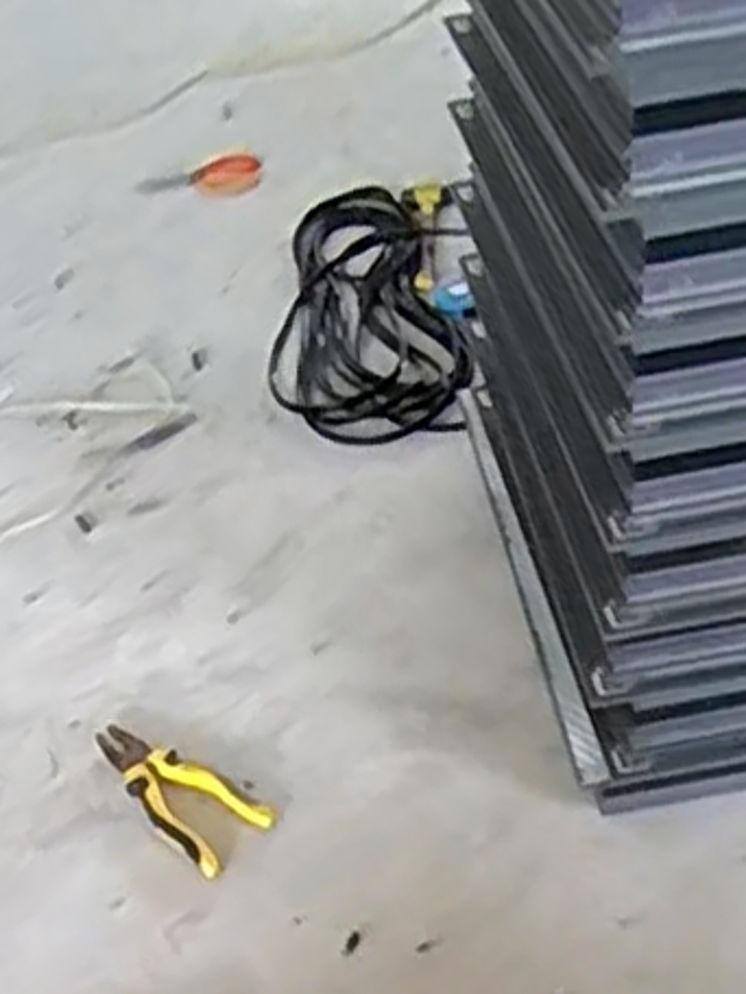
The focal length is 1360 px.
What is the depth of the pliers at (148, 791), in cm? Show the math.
Edges: (97, 744), (219, 858)
Physical size parallel to the image plane ≈ 14.4 cm
Size in the image = √((219 − 97)² + (858 − 744)²) = 167 px
Distance from the camera = focal length × physical size ÷ size in the image = 1360 × 14.4 ÷ 167 = 117.3 cm
